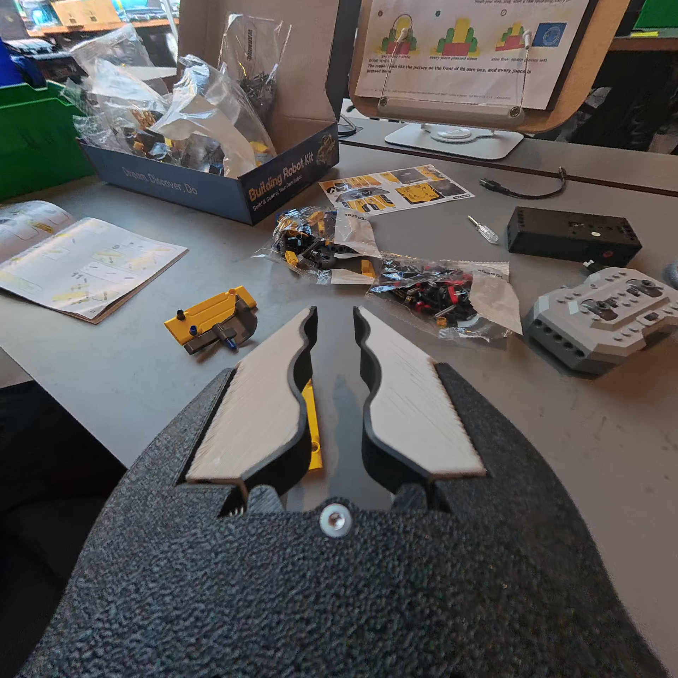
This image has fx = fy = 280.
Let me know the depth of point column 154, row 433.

Estimated at 190 mm.

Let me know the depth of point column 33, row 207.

Estimated at 361 mm.

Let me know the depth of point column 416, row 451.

Estimated at 69 mm.

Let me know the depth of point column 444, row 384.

Estimated at 89 mm.

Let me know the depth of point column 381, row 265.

Estimated at 290 mm.

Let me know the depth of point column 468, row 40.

Estimated at 396 mm.

